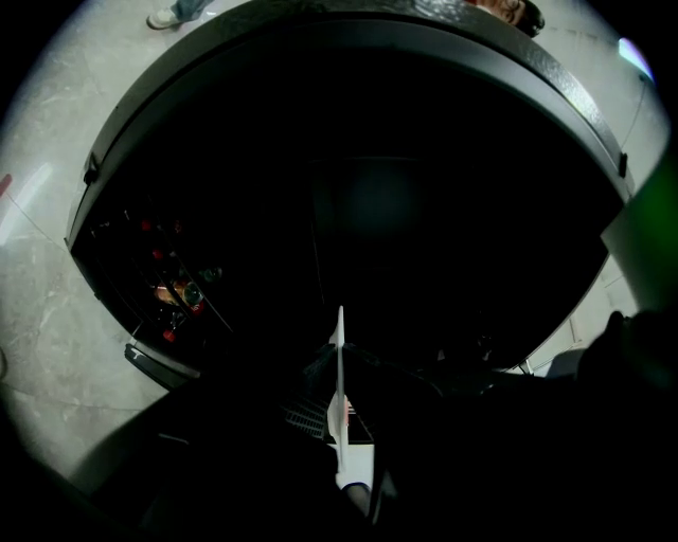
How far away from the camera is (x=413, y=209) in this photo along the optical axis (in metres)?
0.322

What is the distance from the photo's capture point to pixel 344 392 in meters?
0.096

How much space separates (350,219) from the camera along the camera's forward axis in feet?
1.131

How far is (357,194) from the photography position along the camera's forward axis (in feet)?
1.032

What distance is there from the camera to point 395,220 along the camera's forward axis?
0.340m

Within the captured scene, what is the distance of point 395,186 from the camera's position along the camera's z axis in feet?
0.985

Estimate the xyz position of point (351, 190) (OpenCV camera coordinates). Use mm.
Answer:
(25, -167, 311)

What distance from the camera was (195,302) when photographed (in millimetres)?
280

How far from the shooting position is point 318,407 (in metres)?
0.079

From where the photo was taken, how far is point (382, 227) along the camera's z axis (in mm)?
351
